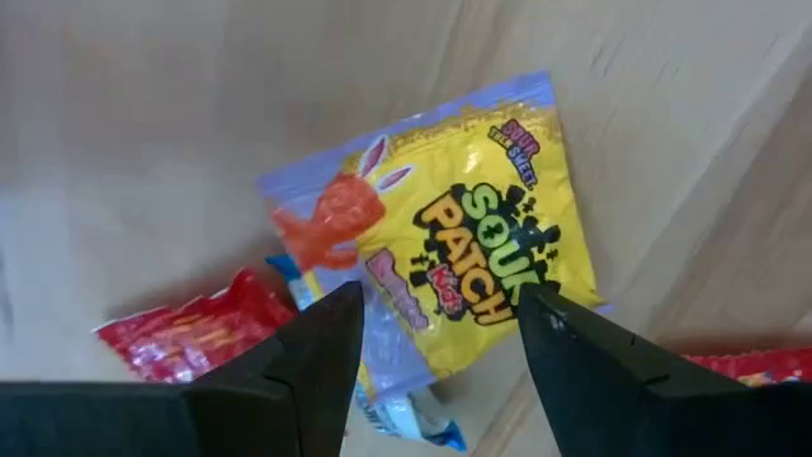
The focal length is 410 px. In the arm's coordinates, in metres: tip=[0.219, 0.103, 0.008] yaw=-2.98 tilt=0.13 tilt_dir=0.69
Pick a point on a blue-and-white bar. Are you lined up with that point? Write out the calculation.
Blue-and-white bar: pixel (395, 413)
Going straight down, the gripper lands at: (446, 303)
Gap right in the image ≈ -0.015 m
Gap up in the image ≈ -0.040 m
Image right, in the arm's axes = (cos(yaw), sin(yaw)) = (cos(-2.98), sin(-2.98)) = (-0.987, -0.161)
Image up, in the arm's axes = (-sin(yaw), cos(yaw)) = (0.161, -0.987)
Move = gap right × image right + gap up × image up = -0.015 × (-0.987, -0.161) + (-0.040) × (0.161, -0.987) = (0.008, 0.042) m
New position = tip + move = (0.219, 0.103) + (0.008, 0.042) = (0.227, 0.145) m
Length of the move = √(0.008² + 0.042²) = 0.043 m
Lined up (within 0.02 m)? 0.043 ≥ 0.02, so no
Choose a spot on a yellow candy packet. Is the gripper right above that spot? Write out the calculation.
Yellow candy packet: pixel (489, 254)
Going straight down, the gripper lands at: (446, 303)
Gap right in the image ≈ 0.010 m
Gap up in the image ≈ 0.013 m
Image right, in the arm's axes = (cos(yaw), sin(yaw)) = (cos(-2.98), sin(-2.98)) = (-0.987, -0.161)
Image up, in the arm's axes = (-sin(yaw), cos(yaw)) = (0.161, -0.987)
Move = gap right × image right + gap up × image up = 0.010 × (-0.987, -0.161) + 0.013 × (0.161, -0.987) = (-0.008, -0.014) m
New position = tip + move = (0.219, 0.103) + (-0.008, -0.014) = (0.211, 0.089) m
Length of the move = √((-0.008)² + (-0.014)²) = 0.016 m
Lined up (within 0.02 m)? 0.016 < 0.02, so yes
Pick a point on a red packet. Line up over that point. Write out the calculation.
Red packet: pixel (190, 337)
Going straight down, the gripper lands at: (446, 303)
Gap right in the image ≈ -0.085 m
Gap up in the image ≈ -0.026 m
Image right, in the arm's axes = (cos(yaw), sin(yaw)) = (cos(-2.98), sin(-2.98)) = (-0.987, -0.161)
Image up, in the arm's axes = (-sin(yaw), cos(yaw)) = (0.161, -0.987)
Move = gap right × image right + gap up × image up = -0.085 × (-0.987, -0.161) + (-0.026) × (0.161, -0.987) = (0.080, 0.039) m
New position = tip + move = (0.219, 0.103) + (0.080, 0.039) = (0.299, 0.142) m
Length of the move = √(0.080² + 0.039²) = 0.089 m
Lined up already (within 0.02 m)? 0.089 ≥ 0.02, so no
